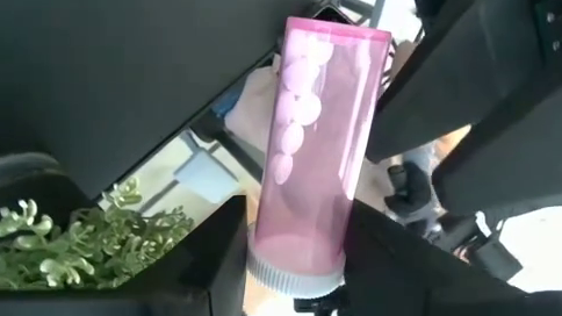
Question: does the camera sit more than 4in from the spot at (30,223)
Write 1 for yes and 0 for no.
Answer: 1

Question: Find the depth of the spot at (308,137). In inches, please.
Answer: It's 2.8in away.

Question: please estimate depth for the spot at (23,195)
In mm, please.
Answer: Its depth is about 228mm.

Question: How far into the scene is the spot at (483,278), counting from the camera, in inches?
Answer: It's about 2.6in away.

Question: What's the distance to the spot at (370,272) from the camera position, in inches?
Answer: Around 3.2in.

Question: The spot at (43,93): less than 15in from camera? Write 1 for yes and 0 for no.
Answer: 1

